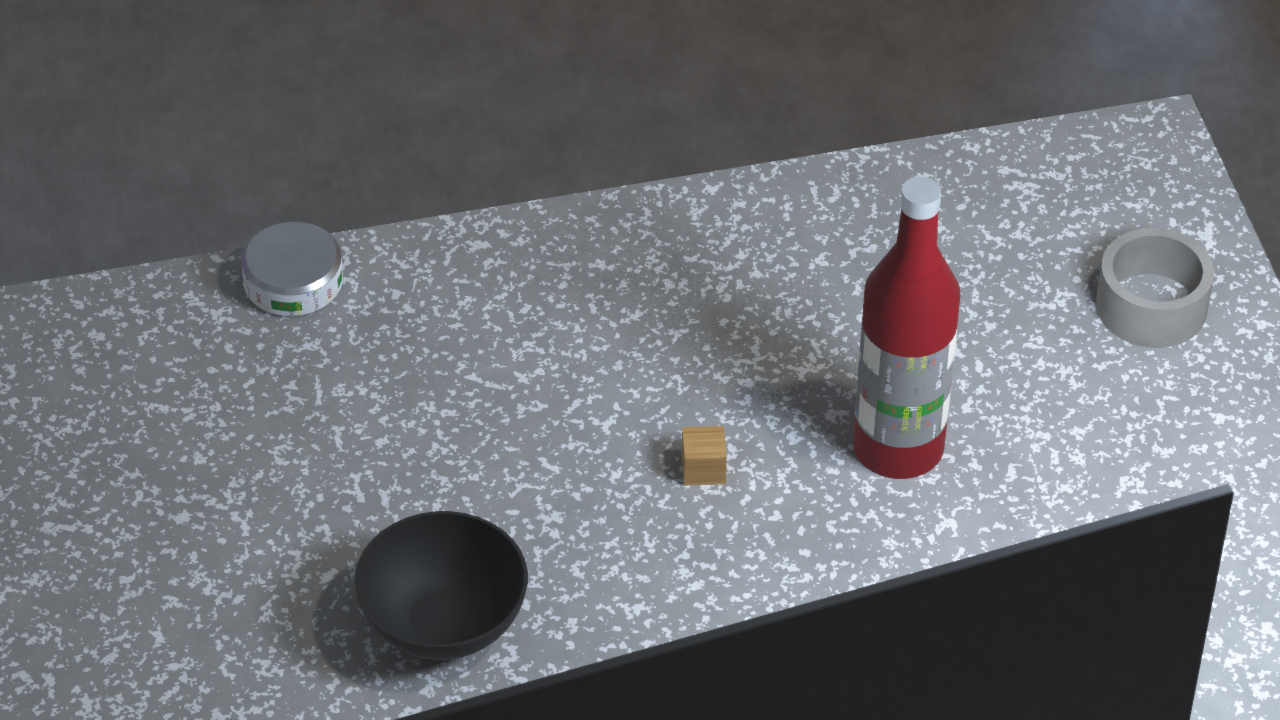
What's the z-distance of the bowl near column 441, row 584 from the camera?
about 3.08 m
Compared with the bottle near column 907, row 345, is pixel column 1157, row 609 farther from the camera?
no
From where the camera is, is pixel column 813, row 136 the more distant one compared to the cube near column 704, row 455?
yes
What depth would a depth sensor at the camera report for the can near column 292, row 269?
about 3.26 m
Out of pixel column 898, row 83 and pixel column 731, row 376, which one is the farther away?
pixel column 898, row 83
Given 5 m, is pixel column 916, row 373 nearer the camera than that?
yes
